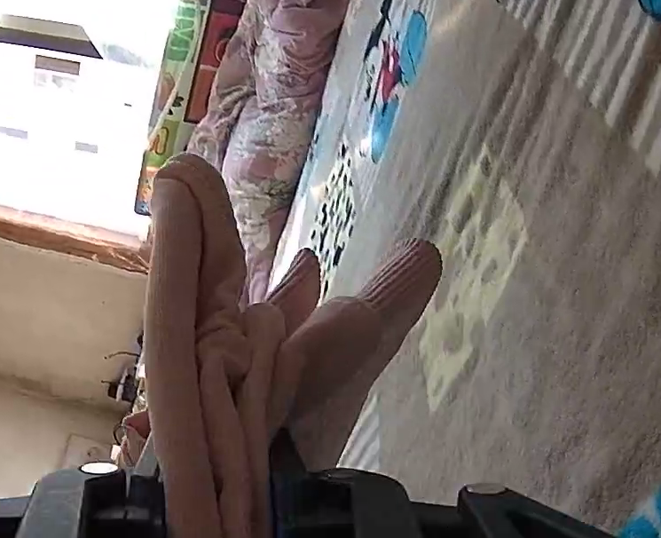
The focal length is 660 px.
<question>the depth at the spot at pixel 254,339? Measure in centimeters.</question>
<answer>12 cm</answer>
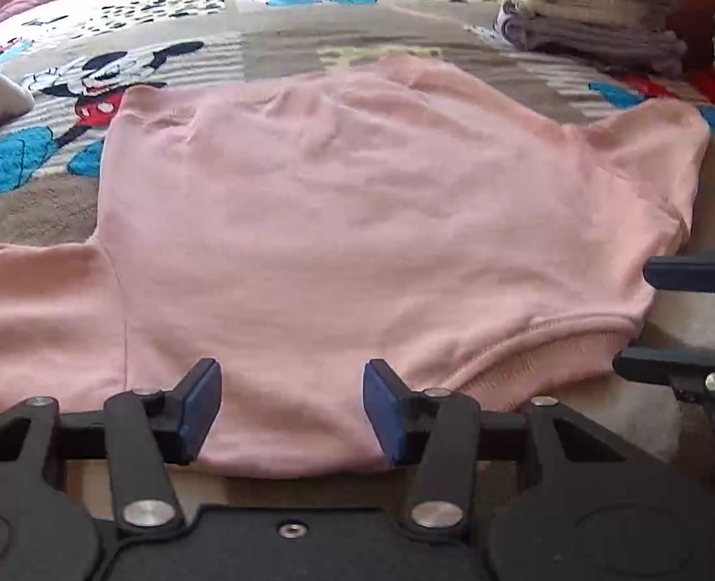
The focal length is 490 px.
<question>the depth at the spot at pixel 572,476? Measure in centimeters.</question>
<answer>7 cm</answer>
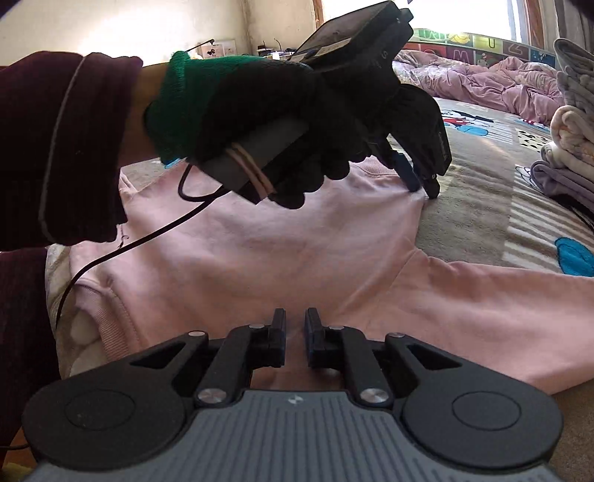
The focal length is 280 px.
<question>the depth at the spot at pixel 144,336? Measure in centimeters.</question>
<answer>16 cm</answer>
